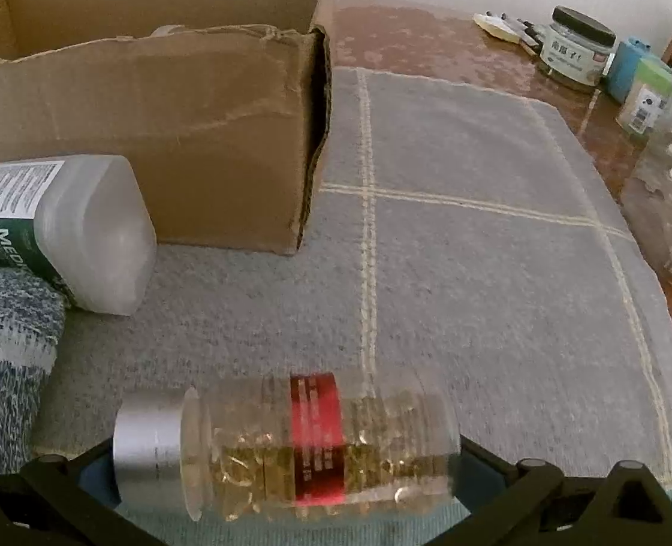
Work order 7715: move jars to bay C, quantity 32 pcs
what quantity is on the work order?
32 pcs
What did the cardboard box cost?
Can't tell from the photo.
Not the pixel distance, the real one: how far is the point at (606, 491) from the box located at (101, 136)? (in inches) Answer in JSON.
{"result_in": 7.1}
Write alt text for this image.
A gripper at a clear, silver-lidded container of golden pieces on a grey cloth, with a cardboard box behind.
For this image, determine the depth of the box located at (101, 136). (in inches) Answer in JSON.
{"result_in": 5.6}
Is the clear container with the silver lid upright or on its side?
It's lying on its side.
